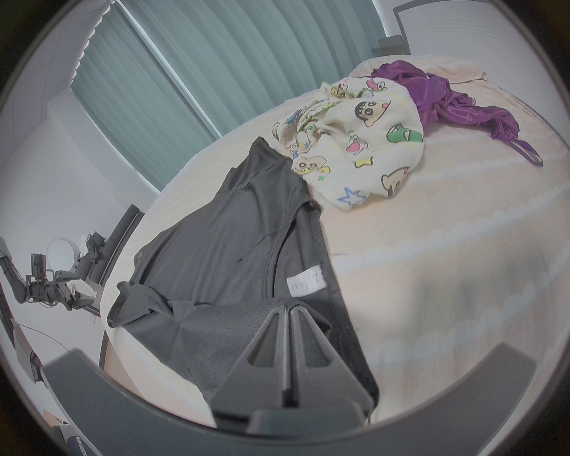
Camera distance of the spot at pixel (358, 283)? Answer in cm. About 11.4 cm
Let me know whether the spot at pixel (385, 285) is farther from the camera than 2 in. Yes
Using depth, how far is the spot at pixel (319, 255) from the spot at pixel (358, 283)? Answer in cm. About 4.3 cm
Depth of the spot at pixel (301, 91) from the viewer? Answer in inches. About 41.2 in
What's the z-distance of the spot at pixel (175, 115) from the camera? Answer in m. About 1.184 m
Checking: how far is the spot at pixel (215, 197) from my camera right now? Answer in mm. About 320 mm
